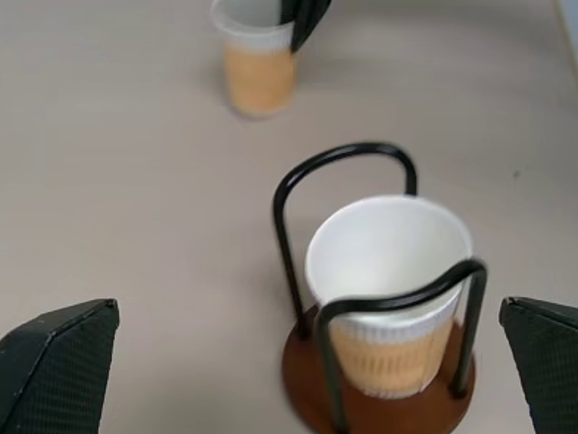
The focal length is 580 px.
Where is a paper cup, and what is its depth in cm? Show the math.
Pixel: (256, 43)
Opposite edges: (226, 55), (290, 41)
Span in pixels = √((290 − 226)² + (55 − 41)²) = 66 px
Actual span ≈ 5.0 cm
Depth = focal length × actual span ÷ span in pixels = 580 × 5.0 ÷ 66 = 43.9 cm
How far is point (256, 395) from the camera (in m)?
0.320
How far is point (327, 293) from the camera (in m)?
0.263
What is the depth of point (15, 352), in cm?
7.3
